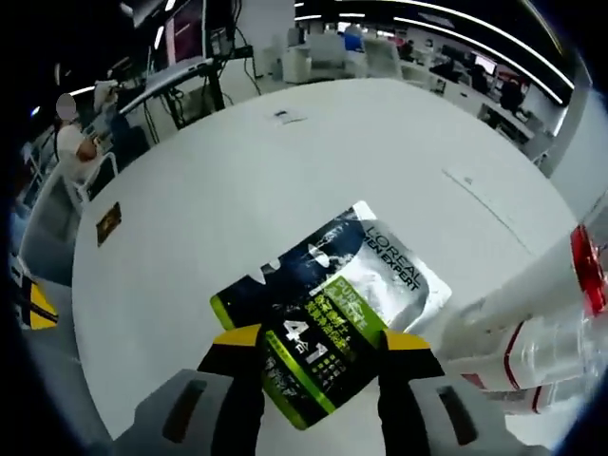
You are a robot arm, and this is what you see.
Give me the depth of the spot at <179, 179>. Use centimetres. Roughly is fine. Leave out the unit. 22
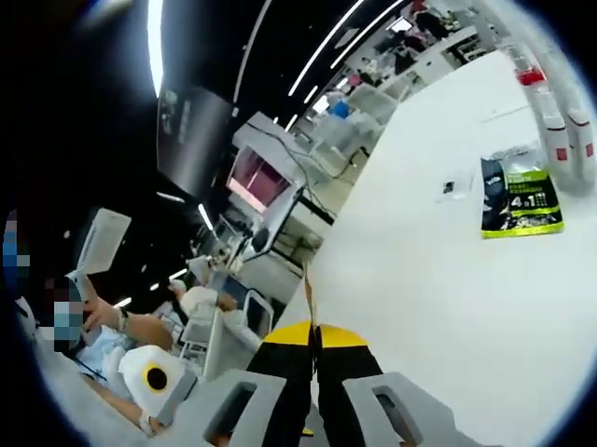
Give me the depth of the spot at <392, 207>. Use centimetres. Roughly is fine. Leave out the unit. 38
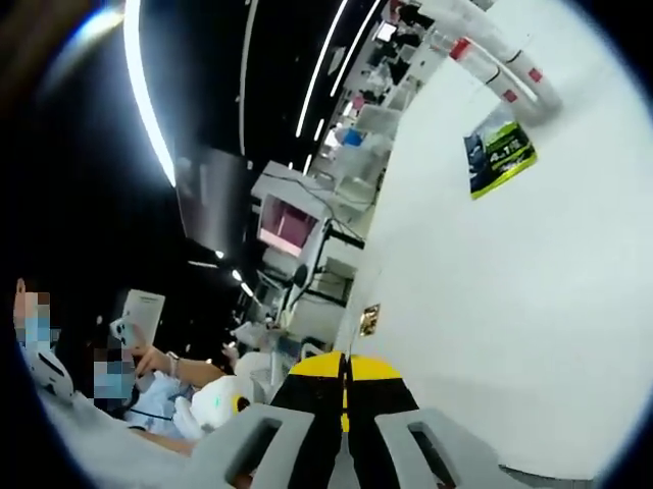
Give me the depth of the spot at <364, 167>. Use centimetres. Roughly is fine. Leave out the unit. 262
